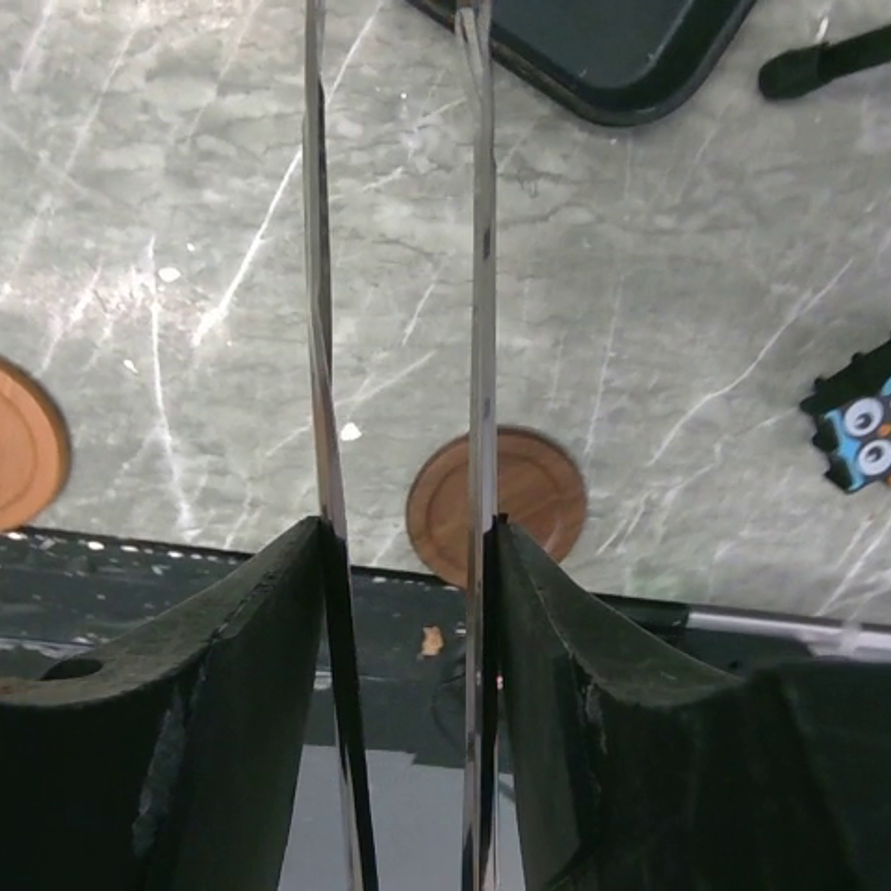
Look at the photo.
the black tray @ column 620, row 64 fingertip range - 9.5 in.
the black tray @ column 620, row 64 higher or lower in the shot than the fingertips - Higher.
